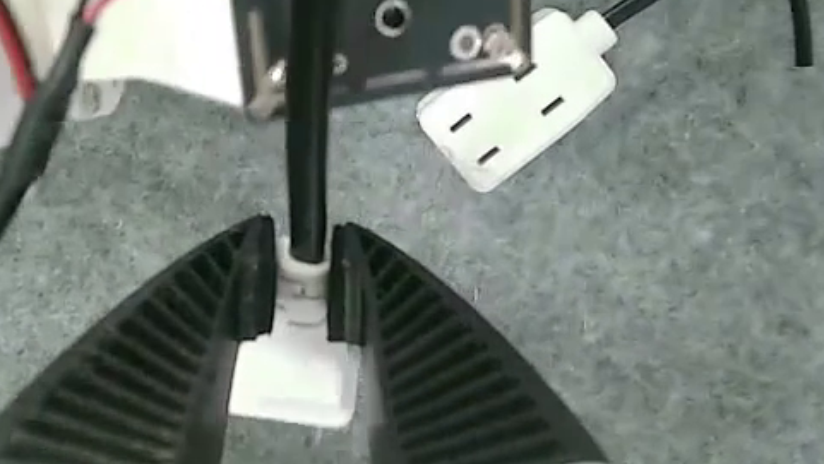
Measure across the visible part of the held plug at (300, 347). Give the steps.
Actual size: about 2.8 cm
Endpoints: (290, 422), (313, 266)
Apparent size = sqrt((313 - 290)^2 + (422 - 266)^2) = 158 px
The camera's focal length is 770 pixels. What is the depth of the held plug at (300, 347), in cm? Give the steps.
Distance = focal length * actual size / apparent size = 770 * 2.8 / 158 = 13.6 cm
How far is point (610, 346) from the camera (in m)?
0.254
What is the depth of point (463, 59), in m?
0.097
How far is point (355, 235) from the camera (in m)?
0.126
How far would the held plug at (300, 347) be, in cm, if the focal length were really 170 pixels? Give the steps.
Distance = focal length * actual size / apparent size = 170 * 2.8 / 158 = 3.0 cm
